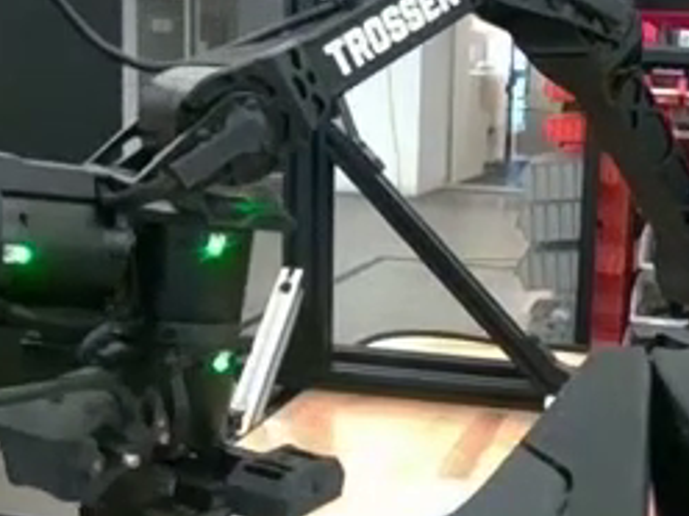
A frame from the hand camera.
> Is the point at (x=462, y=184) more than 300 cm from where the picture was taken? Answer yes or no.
Yes
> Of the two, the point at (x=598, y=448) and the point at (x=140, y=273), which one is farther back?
The point at (x=140, y=273)
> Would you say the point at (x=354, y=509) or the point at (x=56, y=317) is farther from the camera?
The point at (x=354, y=509)
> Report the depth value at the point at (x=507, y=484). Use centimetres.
6.8 cm
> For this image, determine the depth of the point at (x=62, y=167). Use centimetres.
42.6 cm
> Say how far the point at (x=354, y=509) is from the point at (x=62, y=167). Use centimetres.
27.6 cm
